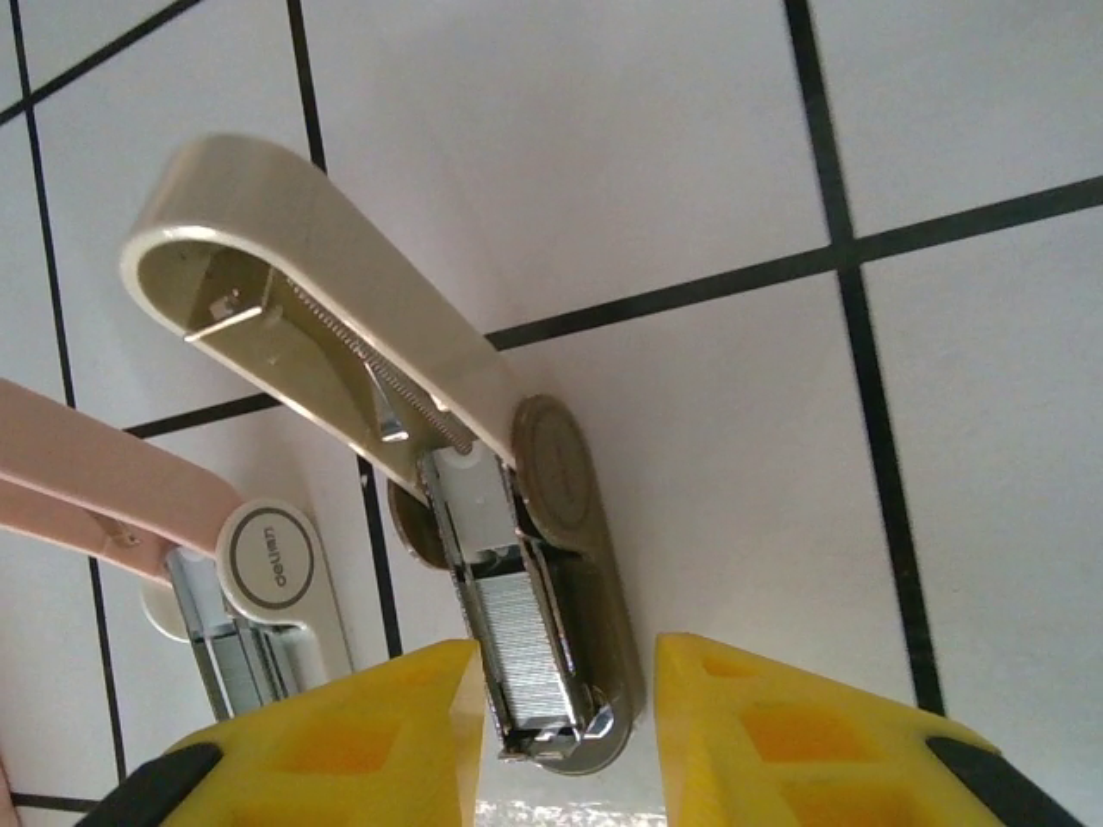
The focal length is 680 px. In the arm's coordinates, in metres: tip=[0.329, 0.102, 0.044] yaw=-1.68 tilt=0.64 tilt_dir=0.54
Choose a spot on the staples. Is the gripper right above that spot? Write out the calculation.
Staples: at (528, 628)
Going straight down, the gripper lands at: (621, 629)
Offset right in the image ≈ -0.013 m
Offset up in the image ≈ 0.002 m
Image right, in the arm's axes = (cos(yaw), sin(yaw)) = (cos(-1.68), sin(-1.68)) = (-0.109, -0.994)
Image up, in the arm's axes = (-sin(yaw), cos(yaw)) = (0.994, -0.109)
Move = offset right × image right + offset up × image up = -0.013 × (-0.109, -0.994) + 0.002 × (0.994, -0.109) = (0.003, 0.013) m
Target = tip + move = (0.329, 0.102) + (0.003, 0.013) = (0.332, 0.115) m
Length of the move = √(0.003² + 0.013²) = 0.013 m
Lined up (within 0.02 m)? 0.013 < 0.02, so yes
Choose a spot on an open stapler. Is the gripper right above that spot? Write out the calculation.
Open stapler: at (326, 276)
Going straight down, the gripper lands at: (621, 629)
Offset right in the image ≈ -0.015 m
Offset up in the image ≈ 0.051 m
Image right, in the arm's axes = (cos(yaw), sin(yaw)) = (cos(-1.68), sin(-1.68)) = (-0.109, -0.994)
Image up, in the arm's axes = (-sin(yaw), cos(yaw)) = (0.994, -0.109)
Move = offset right × image right + offset up × image up = -0.015 × (-0.109, -0.994) + 0.051 × (0.994, -0.109) = (0.052, 0.009) m
Target = tip + move = (0.329, 0.102) + (0.052, 0.009) = (0.381, 0.111) m
Length of the move = √(0.052² + 0.009²) = 0.053 m
Lined up (within 0.02 m)? 0.053 ≥ 0.02, so no
